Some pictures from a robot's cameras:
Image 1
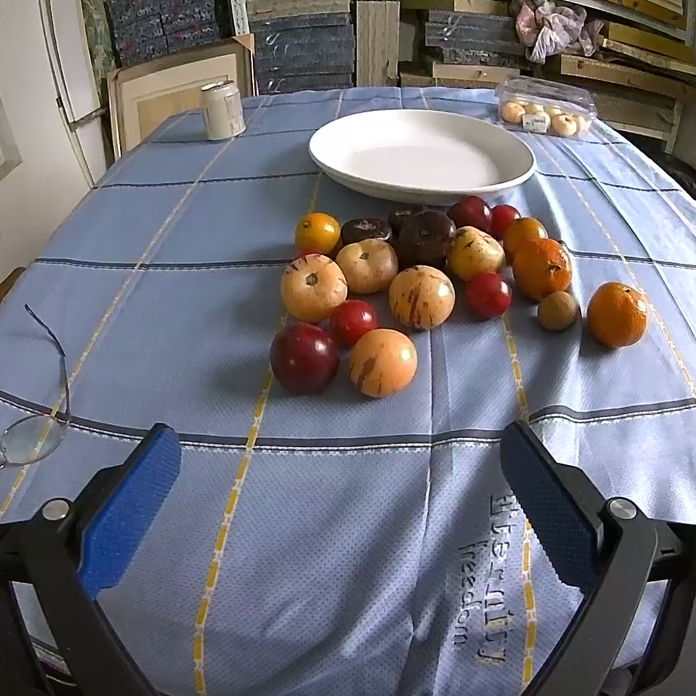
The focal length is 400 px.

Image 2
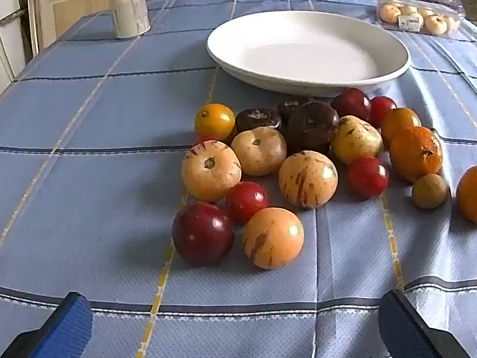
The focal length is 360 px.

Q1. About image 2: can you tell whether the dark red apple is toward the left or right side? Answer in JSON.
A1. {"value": "right"}

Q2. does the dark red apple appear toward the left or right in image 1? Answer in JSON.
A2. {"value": "right"}

